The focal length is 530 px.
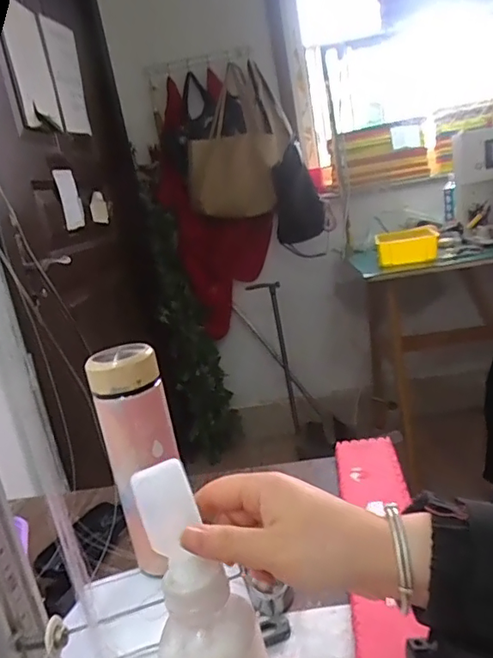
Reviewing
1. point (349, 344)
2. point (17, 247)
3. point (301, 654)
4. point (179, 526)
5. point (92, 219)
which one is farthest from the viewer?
point (349, 344)

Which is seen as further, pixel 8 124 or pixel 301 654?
pixel 8 124

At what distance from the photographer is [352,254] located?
6.191ft

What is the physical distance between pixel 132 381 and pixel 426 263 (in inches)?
45.92

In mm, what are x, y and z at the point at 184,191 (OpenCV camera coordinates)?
(-210, -465, 1773)

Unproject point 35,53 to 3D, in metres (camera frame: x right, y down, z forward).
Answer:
(-0.496, -0.648, 1.238)

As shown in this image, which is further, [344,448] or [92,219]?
[92,219]

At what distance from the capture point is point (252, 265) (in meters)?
1.931

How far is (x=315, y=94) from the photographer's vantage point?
1.759m

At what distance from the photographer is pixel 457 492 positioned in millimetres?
2209

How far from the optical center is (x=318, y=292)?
6.684ft

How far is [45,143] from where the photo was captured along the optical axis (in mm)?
1235

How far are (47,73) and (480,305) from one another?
1.411 m

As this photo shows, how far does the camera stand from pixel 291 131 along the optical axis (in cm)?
174.0

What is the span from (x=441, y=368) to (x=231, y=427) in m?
0.813

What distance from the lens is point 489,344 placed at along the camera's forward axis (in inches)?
73.02

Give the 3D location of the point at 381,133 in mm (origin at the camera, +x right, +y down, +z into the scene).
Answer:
(440, -635, 1709)

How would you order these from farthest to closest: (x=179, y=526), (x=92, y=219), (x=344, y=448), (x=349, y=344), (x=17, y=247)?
(x=349, y=344), (x=92, y=219), (x=17, y=247), (x=344, y=448), (x=179, y=526)

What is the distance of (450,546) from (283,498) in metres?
0.098

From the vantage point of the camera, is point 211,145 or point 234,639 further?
point 211,145

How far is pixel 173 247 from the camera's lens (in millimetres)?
1881

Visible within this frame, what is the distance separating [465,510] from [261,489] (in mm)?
122

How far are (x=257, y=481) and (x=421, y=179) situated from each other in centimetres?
169.0
